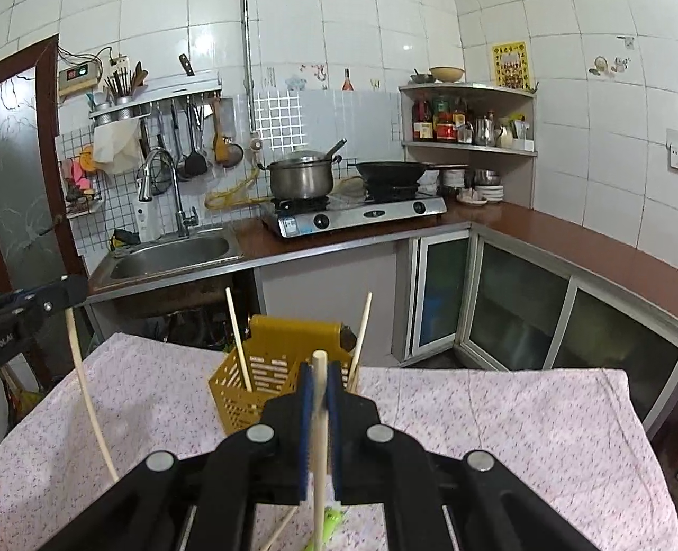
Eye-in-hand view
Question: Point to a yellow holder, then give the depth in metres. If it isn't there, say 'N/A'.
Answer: (264, 377), 0.394 metres

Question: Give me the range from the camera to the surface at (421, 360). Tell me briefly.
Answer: About 1.572 metres.

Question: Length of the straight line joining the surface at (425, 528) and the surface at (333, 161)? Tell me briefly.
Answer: Around 1.271 metres.

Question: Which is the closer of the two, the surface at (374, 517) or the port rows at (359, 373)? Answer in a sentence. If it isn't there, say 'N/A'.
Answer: N/A

